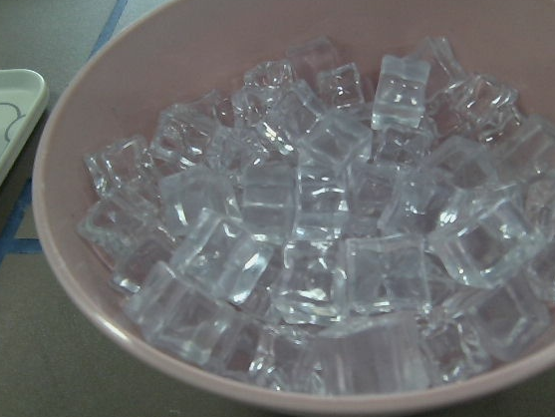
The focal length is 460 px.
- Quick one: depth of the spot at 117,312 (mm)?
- I'd say 126 millimeters.
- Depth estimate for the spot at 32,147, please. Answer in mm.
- I'd say 313 millimeters.
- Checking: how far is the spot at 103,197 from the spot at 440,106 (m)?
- Straight line: 0.149 meters.
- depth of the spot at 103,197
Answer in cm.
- 16.5 centimeters from the camera.
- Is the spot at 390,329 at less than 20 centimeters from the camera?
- yes
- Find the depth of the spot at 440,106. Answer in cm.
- Close to 21.1 centimeters.
